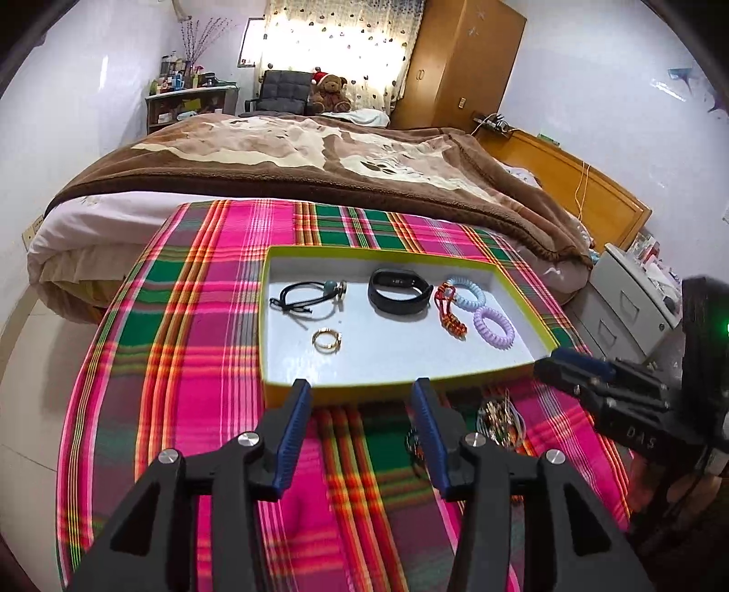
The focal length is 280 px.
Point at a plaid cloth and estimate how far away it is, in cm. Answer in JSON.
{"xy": [168, 375], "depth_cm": 16.7}
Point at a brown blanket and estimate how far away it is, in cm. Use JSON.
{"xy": [196, 161], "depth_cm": 55.9}
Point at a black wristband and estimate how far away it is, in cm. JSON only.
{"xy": [383, 278], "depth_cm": 28.7}
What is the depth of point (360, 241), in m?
0.355
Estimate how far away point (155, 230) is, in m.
0.393
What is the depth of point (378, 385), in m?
0.170
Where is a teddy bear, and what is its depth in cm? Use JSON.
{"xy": [327, 97], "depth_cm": 187.5}
